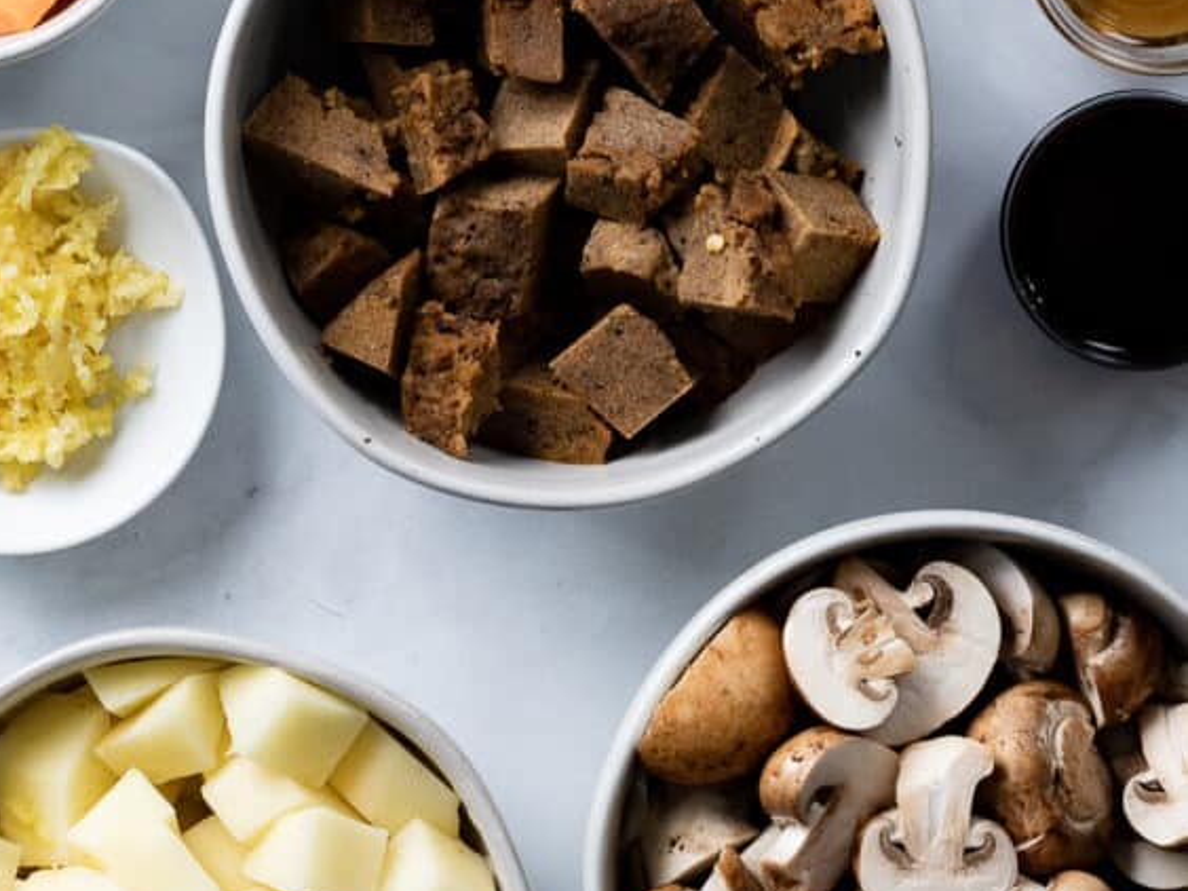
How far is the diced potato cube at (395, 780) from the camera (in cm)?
72.9
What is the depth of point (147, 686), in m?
0.73
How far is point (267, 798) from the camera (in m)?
0.72
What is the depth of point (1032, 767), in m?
0.69
